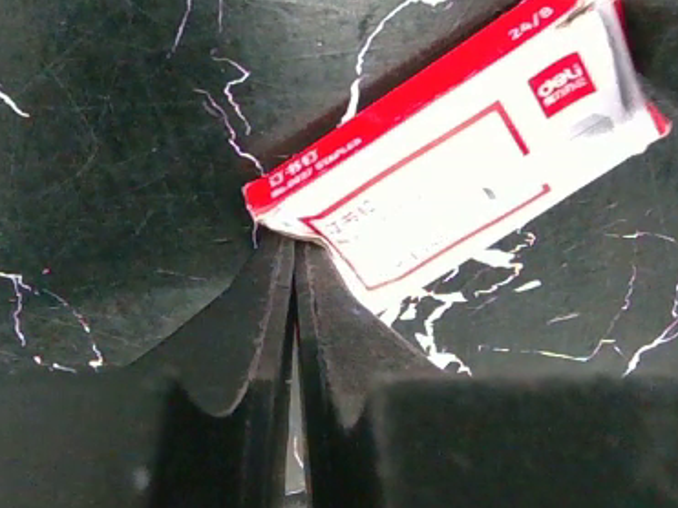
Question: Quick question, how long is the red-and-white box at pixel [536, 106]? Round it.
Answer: Approximately 6 centimeters.

